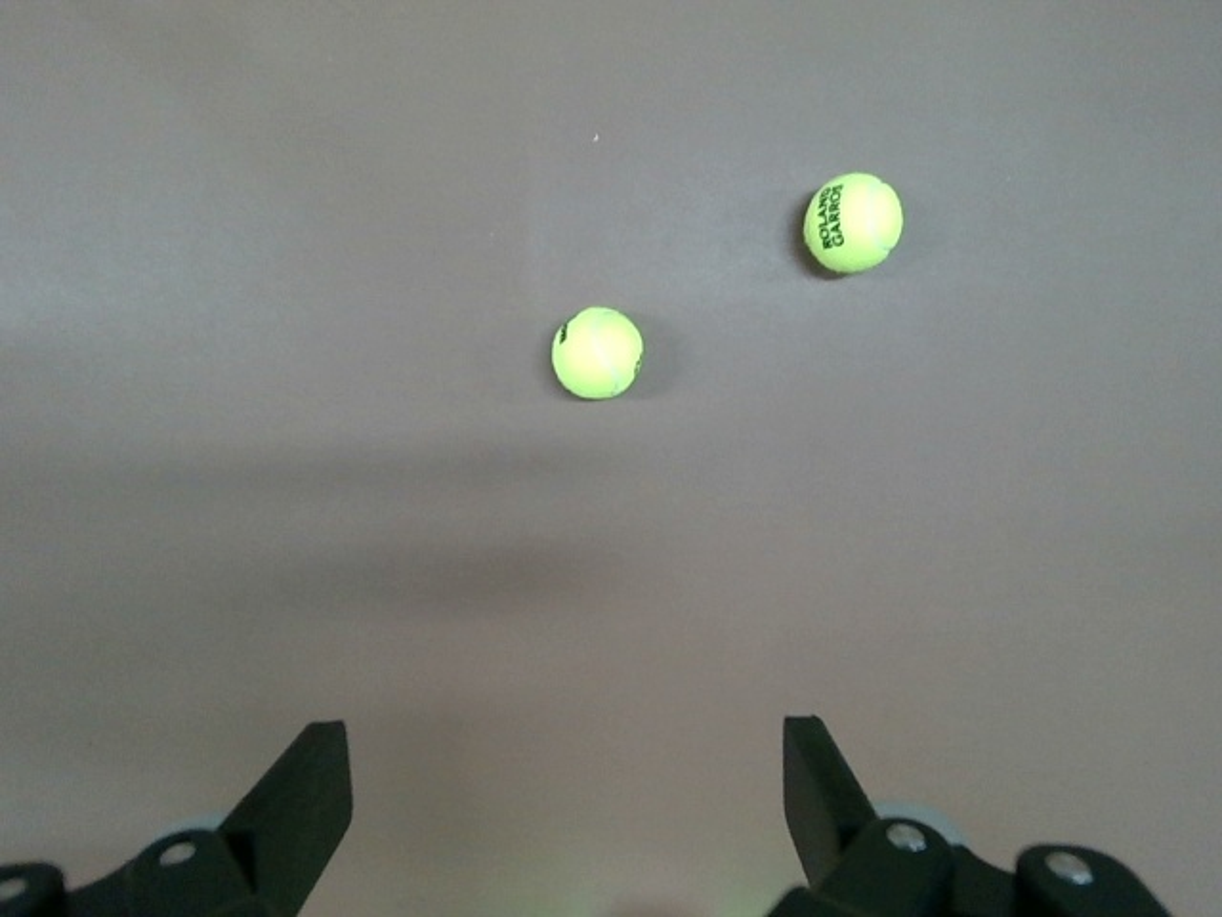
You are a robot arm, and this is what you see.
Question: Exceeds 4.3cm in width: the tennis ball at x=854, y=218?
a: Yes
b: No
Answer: a

